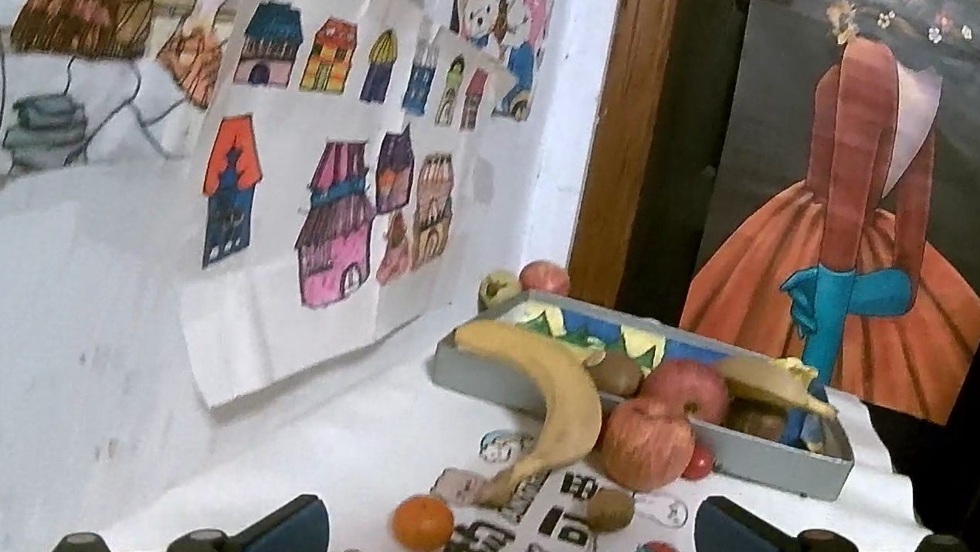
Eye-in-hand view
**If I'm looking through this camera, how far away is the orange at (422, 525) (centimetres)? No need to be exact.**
Somewhere near 28 centimetres.

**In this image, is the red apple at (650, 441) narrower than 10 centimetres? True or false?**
true

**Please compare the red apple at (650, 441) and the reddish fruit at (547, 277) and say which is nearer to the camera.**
The red apple, by the look of it.

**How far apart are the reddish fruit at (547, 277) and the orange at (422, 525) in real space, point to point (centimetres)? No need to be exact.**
I get 49 centimetres.

